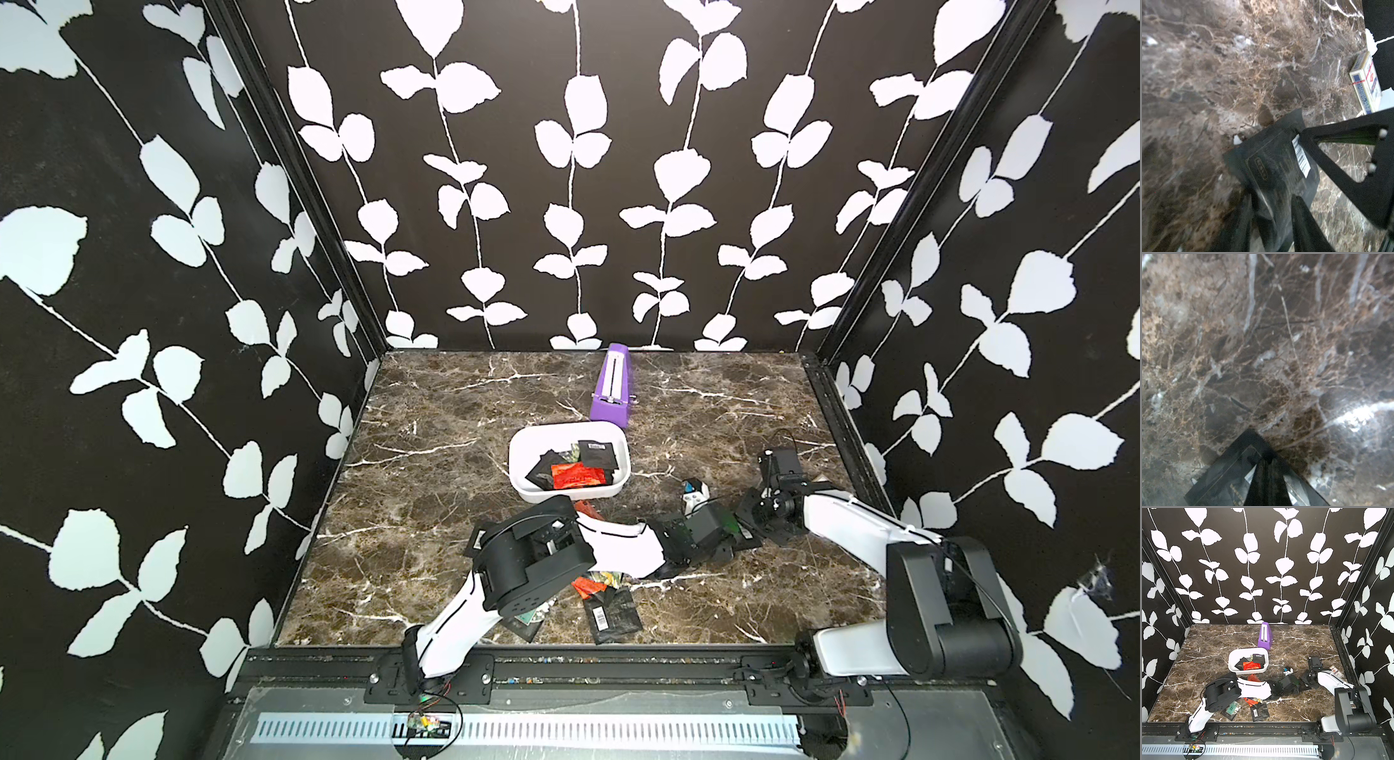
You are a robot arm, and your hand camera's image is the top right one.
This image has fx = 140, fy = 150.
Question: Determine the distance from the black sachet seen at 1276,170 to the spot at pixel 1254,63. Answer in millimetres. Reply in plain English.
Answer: ~78 millimeters

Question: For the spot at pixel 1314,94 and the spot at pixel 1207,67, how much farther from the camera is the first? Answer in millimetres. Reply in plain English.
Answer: 69 millimeters more distance.

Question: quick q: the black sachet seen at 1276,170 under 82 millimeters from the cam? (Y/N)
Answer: N.

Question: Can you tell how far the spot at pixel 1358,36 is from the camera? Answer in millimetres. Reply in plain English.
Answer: That's 253 millimeters.

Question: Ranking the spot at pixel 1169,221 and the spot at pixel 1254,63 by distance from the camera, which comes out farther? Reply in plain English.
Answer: That's the spot at pixel 1254,63.

